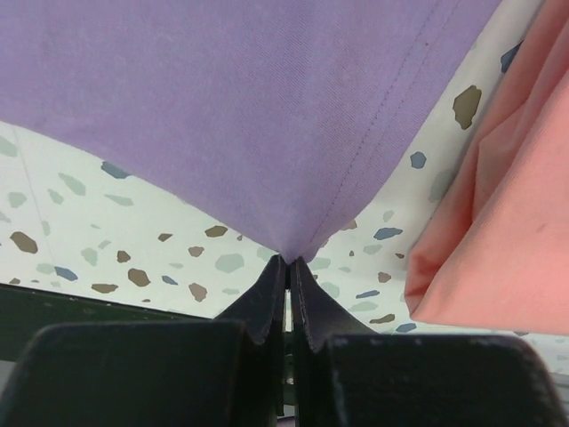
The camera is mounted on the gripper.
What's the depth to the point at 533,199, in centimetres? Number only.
13
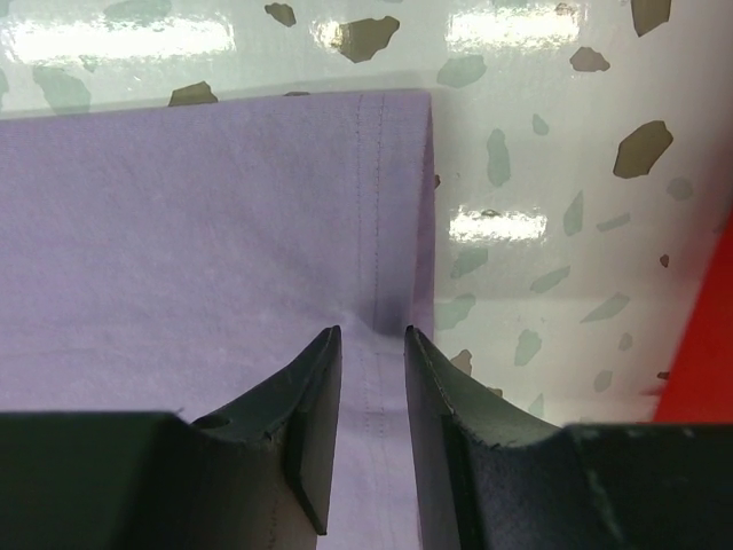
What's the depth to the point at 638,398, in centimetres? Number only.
19
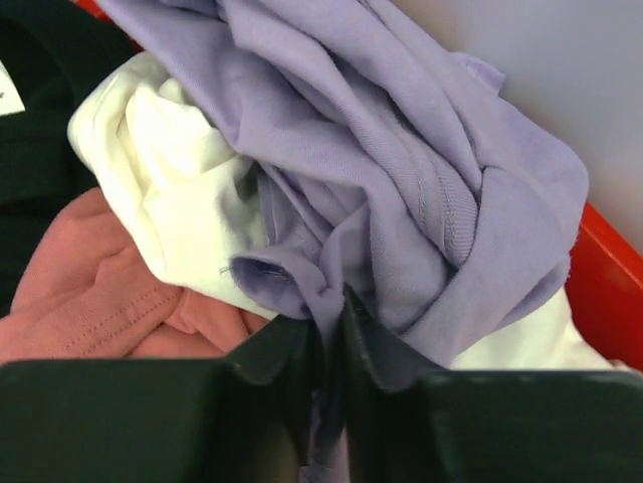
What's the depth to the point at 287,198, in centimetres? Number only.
15
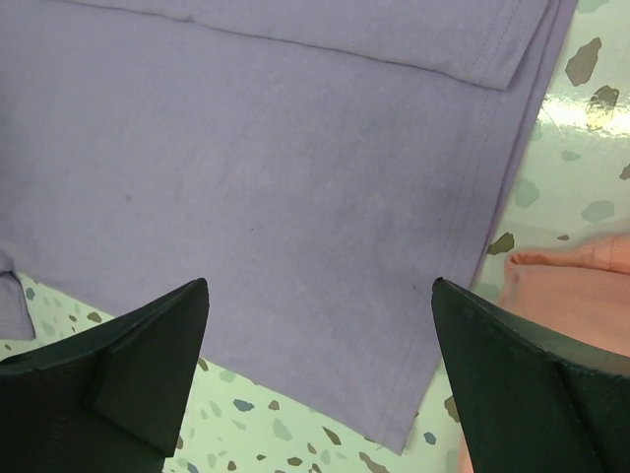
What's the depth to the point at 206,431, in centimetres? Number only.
34
